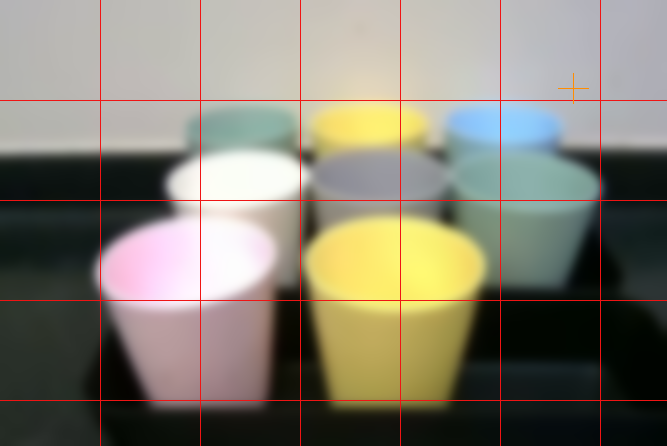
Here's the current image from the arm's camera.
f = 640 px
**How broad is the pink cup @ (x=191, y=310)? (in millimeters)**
66 mm.

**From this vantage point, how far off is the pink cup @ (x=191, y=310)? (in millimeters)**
237 mm.

